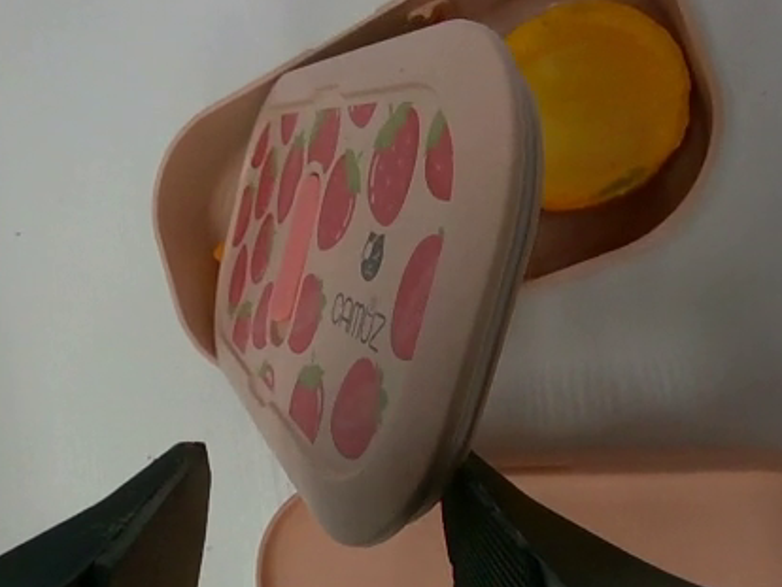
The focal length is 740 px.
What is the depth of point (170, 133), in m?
0.33
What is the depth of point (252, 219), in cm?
22.8
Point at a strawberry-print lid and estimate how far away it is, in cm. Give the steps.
Location: (386, 206)
Edges: (311, 507), (431, 27)
Size in the image = sqrt((431 - 311)^2 + (507 - 27)^2) = 495 px
Real size ≈ 9.7 cm
Depth = focal length * real size / size in the image = 740 * 9.7 / 495 = 14.5 cm
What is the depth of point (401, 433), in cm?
12.3
